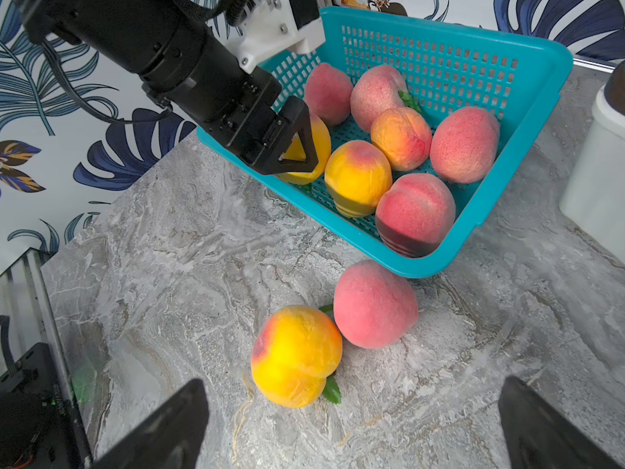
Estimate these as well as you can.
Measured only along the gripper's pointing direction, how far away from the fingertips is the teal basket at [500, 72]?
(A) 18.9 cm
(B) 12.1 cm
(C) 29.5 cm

C

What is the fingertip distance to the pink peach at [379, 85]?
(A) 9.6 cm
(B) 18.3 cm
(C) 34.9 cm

C

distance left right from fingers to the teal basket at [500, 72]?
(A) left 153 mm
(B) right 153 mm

B

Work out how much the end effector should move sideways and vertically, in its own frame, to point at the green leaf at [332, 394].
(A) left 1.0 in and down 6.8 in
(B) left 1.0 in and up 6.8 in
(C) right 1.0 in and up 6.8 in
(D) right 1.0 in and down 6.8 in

A

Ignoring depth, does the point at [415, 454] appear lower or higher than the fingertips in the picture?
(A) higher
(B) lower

B

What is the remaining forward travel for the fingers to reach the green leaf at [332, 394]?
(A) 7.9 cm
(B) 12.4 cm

B

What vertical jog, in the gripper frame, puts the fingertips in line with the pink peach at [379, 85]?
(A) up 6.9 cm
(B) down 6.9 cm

A

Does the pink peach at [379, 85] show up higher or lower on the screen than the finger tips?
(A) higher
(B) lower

A

